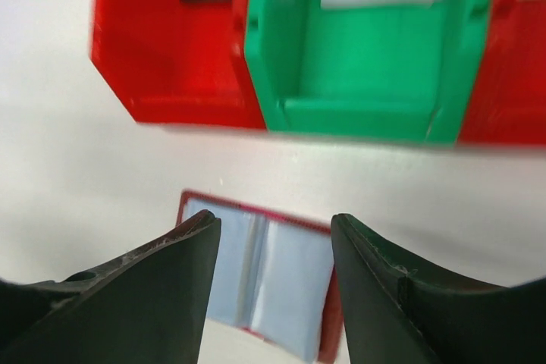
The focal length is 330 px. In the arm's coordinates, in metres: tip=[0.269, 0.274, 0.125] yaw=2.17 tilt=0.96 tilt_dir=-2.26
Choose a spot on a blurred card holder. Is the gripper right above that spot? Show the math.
Blurred card holder: pixel (287, 281)
Going straight down, the gripper lands at: (327, 209)
Gap right in the image ≈ -0.030 m
Gap up in the image ≈ -0.057 m
Image right, in the arm's axes = (cos(yaw), sin(yaw)) = (cos(2.17), sin(2.17)) = (-0.564, 0.826)
Image up, in the arm's axes = (-sin(yaw), cos(yaw)) = (-0.826, -0.564)
Move = gap right × image right + gap up × image up = -0.030 × (-0.564, 0.826) + (-0.057) × (-0.826, -0.564) = (0.064, 0.007) m
New position = tip + move = (0.269, 0.274) + (0.064, 0.007) = (0.333, 0.281) m
Length of the move = √(0.064² + 0.007²) = 0.064 m
Lined up (within 0.02 m)? 0.064 ≥ 0.02, so no
